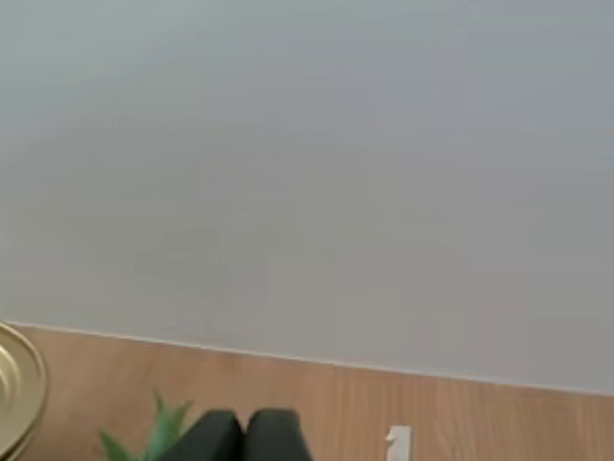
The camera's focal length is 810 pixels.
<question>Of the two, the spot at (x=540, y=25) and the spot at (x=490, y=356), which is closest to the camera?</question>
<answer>the spot at (x=540, y=25)</answer>
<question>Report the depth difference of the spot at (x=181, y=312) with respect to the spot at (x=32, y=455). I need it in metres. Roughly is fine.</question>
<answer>0.10 meters</answer>
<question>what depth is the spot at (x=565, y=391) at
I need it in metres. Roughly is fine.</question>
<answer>0.50 meters</answer>
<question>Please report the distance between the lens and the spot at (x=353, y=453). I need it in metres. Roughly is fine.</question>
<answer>0.44 meters</answer>
